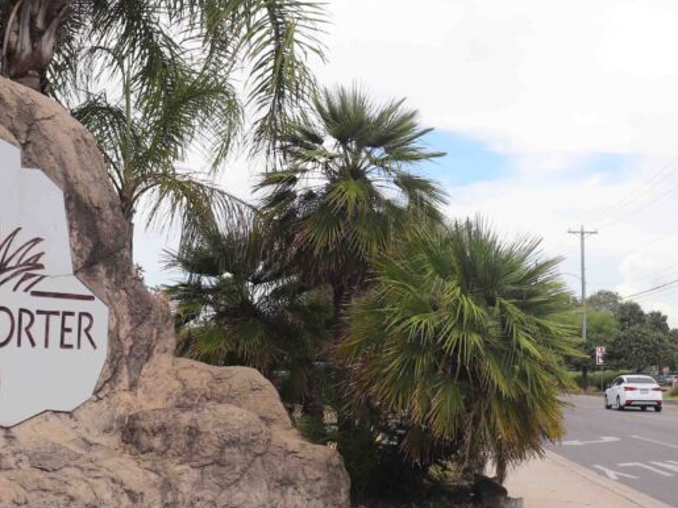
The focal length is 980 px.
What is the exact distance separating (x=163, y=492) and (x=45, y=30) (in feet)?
14.4

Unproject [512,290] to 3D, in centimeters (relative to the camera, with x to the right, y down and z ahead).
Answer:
(155, 32, 860)

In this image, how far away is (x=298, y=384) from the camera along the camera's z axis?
1092 centimetres

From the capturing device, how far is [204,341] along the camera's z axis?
10756 mm

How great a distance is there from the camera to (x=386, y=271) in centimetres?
880

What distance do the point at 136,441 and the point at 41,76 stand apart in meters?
3.62

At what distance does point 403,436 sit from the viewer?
30.0ft

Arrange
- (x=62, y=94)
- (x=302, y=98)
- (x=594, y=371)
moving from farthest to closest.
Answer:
(x=594, y=371) > (x=62, y=94) > (x=302, y=98)

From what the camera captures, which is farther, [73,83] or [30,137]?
[73,83]

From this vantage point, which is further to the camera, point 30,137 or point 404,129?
point 404,129

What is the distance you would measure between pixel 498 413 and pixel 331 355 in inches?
107

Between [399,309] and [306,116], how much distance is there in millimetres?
2544

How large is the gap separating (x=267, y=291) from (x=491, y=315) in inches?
143

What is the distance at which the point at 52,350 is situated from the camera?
7.45 m

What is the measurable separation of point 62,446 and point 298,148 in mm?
4245

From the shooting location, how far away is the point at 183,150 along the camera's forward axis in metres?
10.2

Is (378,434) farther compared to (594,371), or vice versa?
(594,371)

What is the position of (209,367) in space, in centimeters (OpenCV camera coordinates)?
(-112, 100, 873)

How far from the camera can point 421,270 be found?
8705mm

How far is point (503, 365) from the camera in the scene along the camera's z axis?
26.5ft

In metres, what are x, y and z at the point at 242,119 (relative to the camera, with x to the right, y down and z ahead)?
(-1.03, -1.47, 10.86)

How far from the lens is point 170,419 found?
780 centimetres

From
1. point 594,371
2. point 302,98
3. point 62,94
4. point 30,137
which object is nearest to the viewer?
point 30,137
